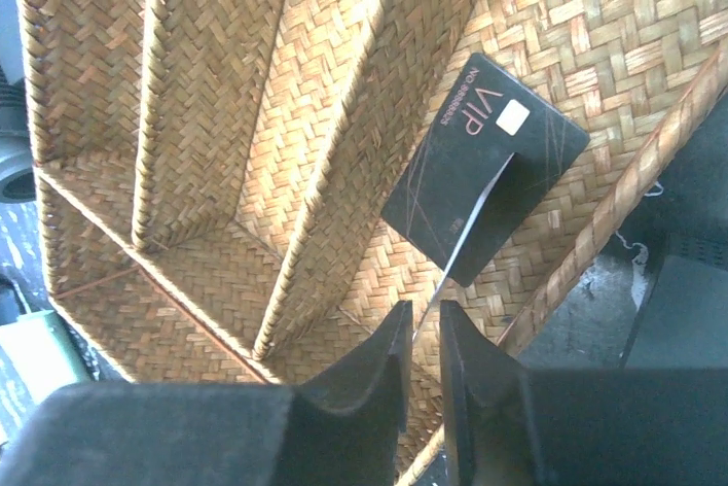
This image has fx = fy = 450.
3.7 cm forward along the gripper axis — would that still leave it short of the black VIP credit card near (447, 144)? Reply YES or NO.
YES

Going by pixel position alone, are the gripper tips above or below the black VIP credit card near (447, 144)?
below

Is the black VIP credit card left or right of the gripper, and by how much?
0.9 cm right

